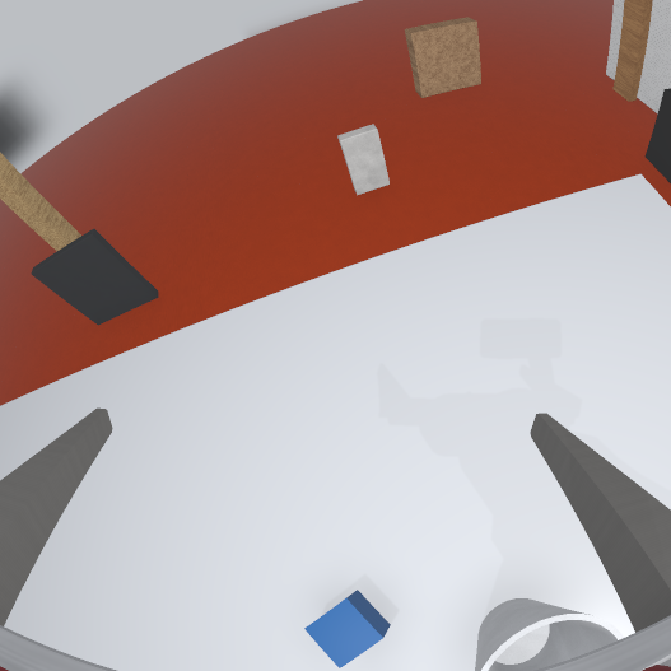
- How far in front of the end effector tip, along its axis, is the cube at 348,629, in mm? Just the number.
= 38
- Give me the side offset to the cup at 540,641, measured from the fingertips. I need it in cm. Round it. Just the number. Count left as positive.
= -14
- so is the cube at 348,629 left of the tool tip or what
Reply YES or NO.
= NO.
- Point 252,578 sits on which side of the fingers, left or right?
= left
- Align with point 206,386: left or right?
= left
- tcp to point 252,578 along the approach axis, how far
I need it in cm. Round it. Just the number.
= 9
